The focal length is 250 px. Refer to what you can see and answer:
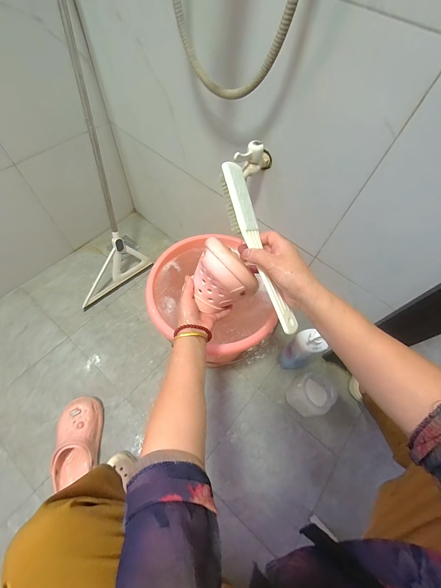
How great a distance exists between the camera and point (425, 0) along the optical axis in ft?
0.964

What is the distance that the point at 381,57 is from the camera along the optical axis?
1.075 ft

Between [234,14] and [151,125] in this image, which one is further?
[151,125]

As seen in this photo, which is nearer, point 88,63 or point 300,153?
point 300,153

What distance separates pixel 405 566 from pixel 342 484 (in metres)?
0.410

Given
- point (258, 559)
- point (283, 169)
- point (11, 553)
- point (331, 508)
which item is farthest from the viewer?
point (331, 508)

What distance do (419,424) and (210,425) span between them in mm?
632

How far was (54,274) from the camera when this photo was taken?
1014mm

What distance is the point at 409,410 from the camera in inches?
10.33

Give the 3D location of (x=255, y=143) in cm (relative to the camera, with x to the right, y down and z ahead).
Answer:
(6.9, -29.4, 49.5)

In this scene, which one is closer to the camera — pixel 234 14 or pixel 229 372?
pixel 234 14

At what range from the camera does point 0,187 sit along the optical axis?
2.983ft

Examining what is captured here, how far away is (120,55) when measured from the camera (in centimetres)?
62.2

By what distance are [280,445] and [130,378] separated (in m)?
0.523

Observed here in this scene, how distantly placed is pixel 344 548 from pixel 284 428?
0.376 m

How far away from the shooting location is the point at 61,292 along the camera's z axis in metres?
0.978

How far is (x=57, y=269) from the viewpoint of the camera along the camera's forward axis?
40.31 inches

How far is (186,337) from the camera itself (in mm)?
407

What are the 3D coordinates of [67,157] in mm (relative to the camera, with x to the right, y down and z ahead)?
(-508, -453, 838)

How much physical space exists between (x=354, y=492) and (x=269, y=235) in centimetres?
81.1

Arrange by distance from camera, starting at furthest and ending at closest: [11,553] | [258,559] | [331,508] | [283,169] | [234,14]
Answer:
[331,508] → [258,559] → [283,169] → [234,14] → [11,553]

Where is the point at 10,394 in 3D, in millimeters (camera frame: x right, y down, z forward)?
(-660, 316, 793)

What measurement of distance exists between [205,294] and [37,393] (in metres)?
0.717
